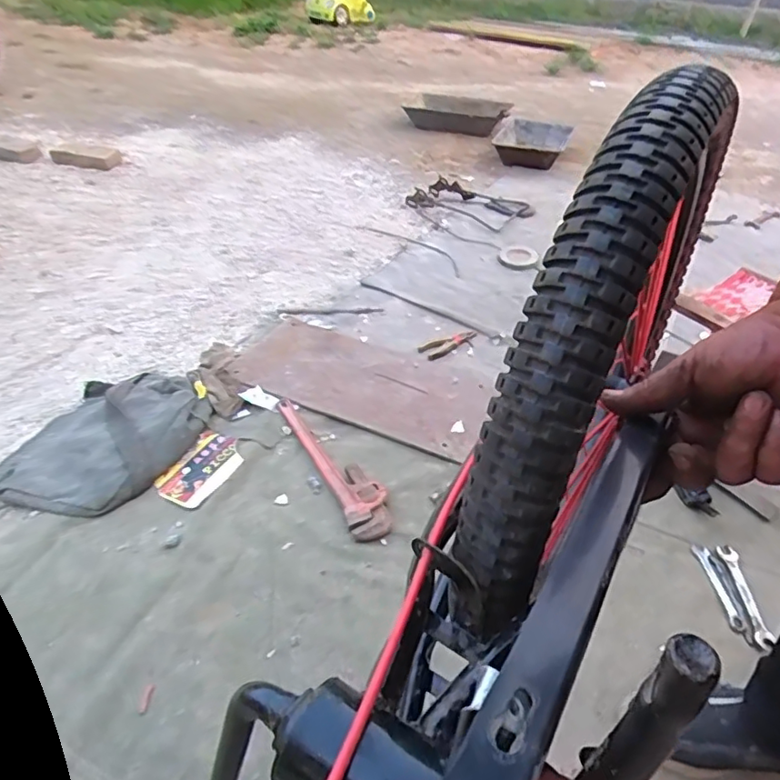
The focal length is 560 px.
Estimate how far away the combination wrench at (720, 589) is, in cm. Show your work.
Edge pixels: (697, 545), (742, 634)
Real span across the line of sight ≈ 16.0 cm
Apparent span = √((742 - 697)² + (634 - 545)²) = 100 px
Distance = focal length · real span / apparent span = 560 · 16.0 / 100 = 89.6 cm
